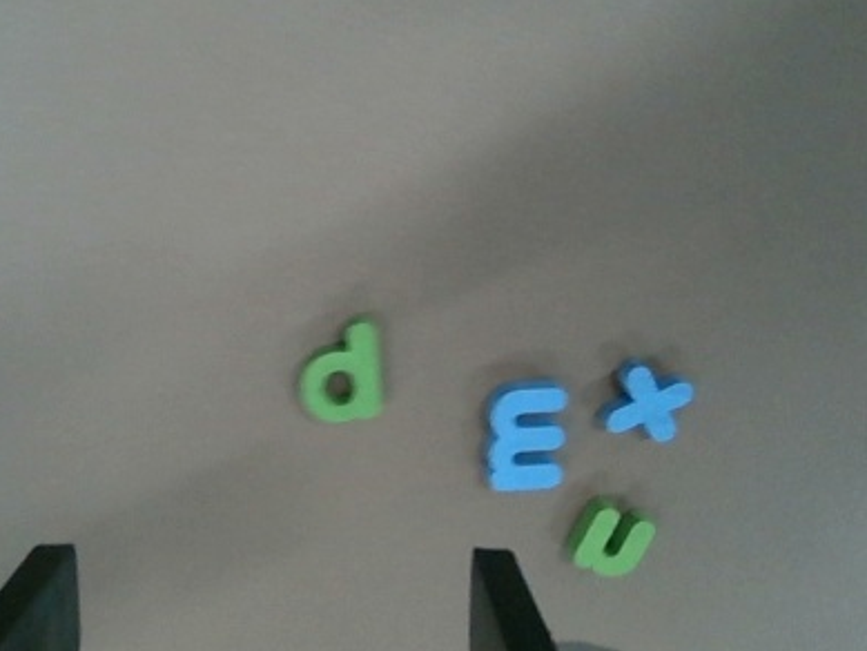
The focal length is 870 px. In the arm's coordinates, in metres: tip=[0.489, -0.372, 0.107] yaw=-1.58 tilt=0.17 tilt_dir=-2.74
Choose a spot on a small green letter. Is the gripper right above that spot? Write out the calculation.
Small green letter: pixel (351, 366)
Spot straight below the gripper: (267, 389)
Error right in the picture ≈ 0.027 m
Error up in the picture ≈ 0.009 m
Picture right, in the arm's axes = (cos(yaw), sin(yaw)) = (cos(-1.58), sin(-1.58)) = (-0.009, -1.000)
Picture up, in the arm's axes = (-sin(yaw), cos(yaw)) = (1.000, -0.009)
Move = error right × picture right + error up × picture up = 0.027 × (-0.009, -1.000) + 0.009 × (1.000, -0.009) = (0.009, -0.027) m
Target = tip + move = (0.489, -0.372) + (0.009, -0.027) = (0.498, -0.399) m
Length of the move = √(0.009² + (-0.027)²) = 0.028 m
Lined up (within 0.02 m)? 0.028 ≥ 0.02, so no
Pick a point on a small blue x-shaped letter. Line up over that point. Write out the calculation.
Small blue x-shaped letter: pixel (654, 400)
Spot straight below the gripper: (267, 389)
Error right in the picture ≈ 0.127 m
Error up in the picture ≈ -0.008 m
Picture right, in the arm's axes = (cos(yaw), sin(yaw)) = (cos(-1.58), sin(-1.58)) = (-0.009, -1.000)
Picture up, in the arm's axes = (-sin(yaw), cos(yaw)) = (1.000, -0.009)
Move = error right × picture right + error up × picture up = 0.127 × (-0.009, -1.000) + (-0.008) × (1.000, -0.009) = (-0.009, -0.127) m
Target = tip + move = (0.489, -0.372) + (-0.009, -0.127) = (0.480, -0.499) m
Length of the move = √((-0.009)² + (-0.127)²) = 0.127 m
Lined up before moving (within 0.02 m)? 0.127 ≥ 0.02, so no
